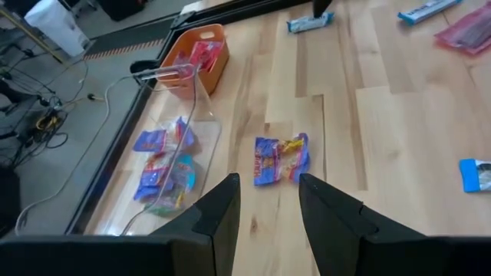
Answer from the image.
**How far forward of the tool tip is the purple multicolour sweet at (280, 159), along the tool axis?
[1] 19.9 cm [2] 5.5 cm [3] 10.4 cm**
1

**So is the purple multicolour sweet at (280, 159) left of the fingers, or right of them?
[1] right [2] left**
1

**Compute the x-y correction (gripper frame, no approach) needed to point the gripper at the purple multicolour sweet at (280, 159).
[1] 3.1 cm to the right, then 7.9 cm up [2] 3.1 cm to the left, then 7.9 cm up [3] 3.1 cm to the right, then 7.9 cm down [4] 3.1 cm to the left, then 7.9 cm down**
3

